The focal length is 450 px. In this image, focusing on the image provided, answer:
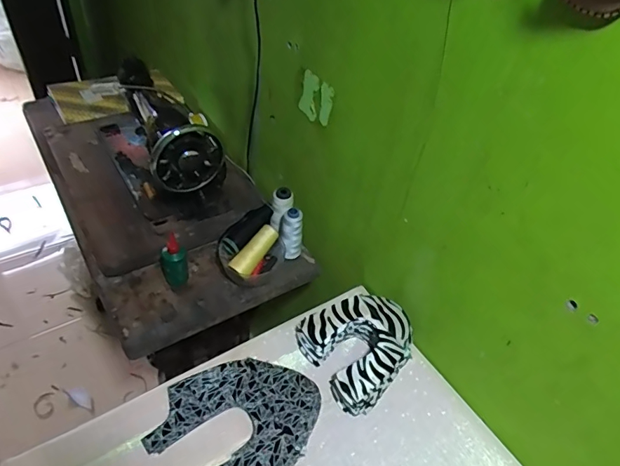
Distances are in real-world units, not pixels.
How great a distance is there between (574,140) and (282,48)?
1.856ft

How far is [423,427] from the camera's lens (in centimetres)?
70.4

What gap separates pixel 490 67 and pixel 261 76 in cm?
52.2

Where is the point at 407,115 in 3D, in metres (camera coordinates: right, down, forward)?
(0.137, -0.164, 0.633)

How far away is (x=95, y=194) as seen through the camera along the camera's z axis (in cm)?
95.3

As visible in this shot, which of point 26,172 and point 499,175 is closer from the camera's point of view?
point 499,175

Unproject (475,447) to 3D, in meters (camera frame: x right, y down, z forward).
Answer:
(0.250, 0.324, 0.685)

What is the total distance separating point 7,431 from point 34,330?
349 millimetres

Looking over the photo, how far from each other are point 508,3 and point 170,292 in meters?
0.69

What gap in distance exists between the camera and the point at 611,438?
52.8cm

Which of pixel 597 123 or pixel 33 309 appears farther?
pixel 33 309

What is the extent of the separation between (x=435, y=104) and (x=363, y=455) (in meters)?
0.51

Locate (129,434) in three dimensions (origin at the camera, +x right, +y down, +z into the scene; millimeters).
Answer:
(-253, 281, 635)

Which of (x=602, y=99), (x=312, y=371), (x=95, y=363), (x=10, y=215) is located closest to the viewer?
(x=602, y=99)

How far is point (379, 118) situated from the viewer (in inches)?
27.23

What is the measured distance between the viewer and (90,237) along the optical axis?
35.70 inches

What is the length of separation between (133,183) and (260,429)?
2.028 feet

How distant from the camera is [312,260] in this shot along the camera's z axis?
92.7 cm

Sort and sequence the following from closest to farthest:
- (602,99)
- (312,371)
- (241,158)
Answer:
(602,99)
(312,371)
(241,158)

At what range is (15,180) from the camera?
6.641 ft

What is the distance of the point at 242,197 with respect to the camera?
3.392 feet

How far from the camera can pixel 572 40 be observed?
0.41 m
